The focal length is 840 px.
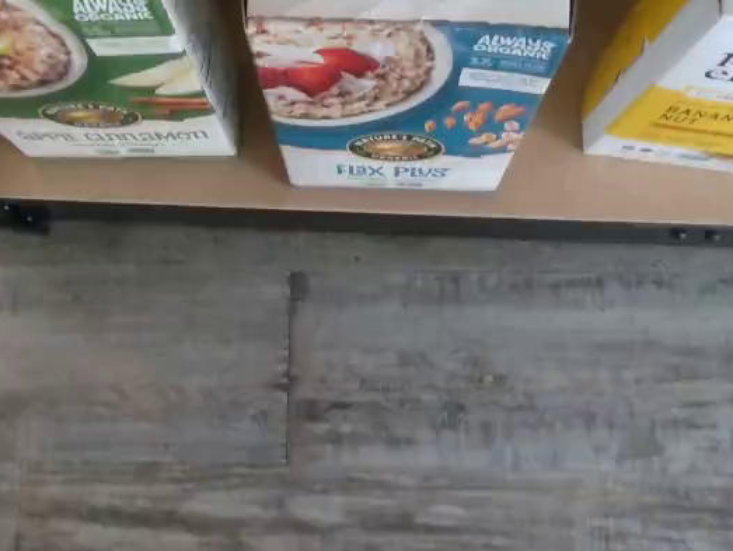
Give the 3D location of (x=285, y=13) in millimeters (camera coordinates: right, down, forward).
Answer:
(-30, -98, 317)

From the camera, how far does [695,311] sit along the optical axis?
58.2cm

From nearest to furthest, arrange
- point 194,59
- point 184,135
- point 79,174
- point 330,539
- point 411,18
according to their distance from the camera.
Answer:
point 411,18 < point 194,59 < point 184,135 < point 79,174 < point 330,539

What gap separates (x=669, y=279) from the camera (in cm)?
58.6

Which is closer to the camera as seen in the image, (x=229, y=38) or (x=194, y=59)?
(x=194, y=59)

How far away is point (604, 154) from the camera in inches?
20.38

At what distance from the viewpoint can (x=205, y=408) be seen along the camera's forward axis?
1.899 ft

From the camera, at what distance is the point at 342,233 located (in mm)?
592

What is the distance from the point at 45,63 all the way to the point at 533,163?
28.4 cm

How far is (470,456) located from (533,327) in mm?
98

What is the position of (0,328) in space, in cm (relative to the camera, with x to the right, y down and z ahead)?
(-25.3, 3.7, 58.9)

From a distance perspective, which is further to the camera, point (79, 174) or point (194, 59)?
point (79, 174)

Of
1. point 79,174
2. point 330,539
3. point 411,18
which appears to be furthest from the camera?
point 330,539

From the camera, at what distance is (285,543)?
1.859ft

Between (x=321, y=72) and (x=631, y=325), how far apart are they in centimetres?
32.5

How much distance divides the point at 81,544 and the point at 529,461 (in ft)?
1.00

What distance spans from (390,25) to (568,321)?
0.32 metres

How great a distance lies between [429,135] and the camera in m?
0.42

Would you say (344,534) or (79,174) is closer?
(79,174)

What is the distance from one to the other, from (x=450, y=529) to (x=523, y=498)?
0.05 m

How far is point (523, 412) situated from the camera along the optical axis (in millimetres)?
575

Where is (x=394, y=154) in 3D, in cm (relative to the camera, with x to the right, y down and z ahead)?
(1.5, -6.3, 44.4)

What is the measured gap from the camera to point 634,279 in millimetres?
586
